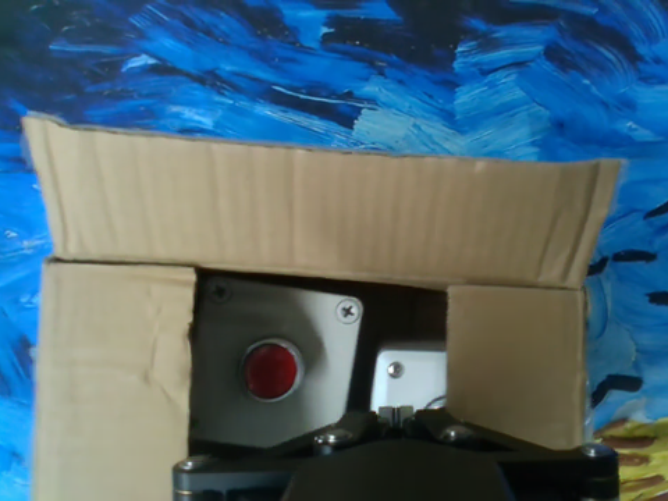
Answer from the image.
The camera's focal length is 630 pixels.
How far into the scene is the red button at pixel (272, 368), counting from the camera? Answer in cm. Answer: 28.2 cm.
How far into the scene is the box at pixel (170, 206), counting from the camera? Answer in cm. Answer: 22.6 cm.
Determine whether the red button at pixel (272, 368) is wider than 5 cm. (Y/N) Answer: N.
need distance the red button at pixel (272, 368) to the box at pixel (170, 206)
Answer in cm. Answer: 9.2 cm.
